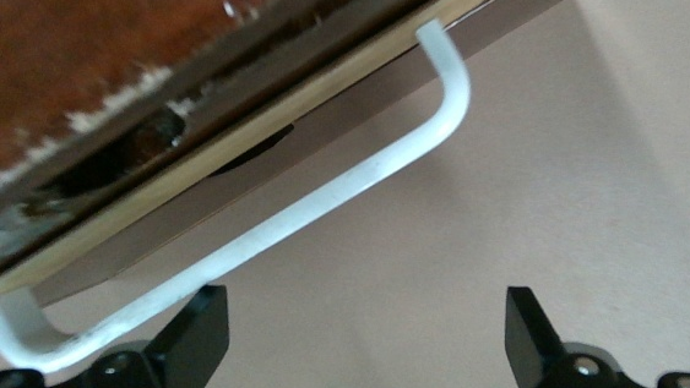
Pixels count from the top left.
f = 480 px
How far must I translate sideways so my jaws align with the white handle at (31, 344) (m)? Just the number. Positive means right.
-0.101

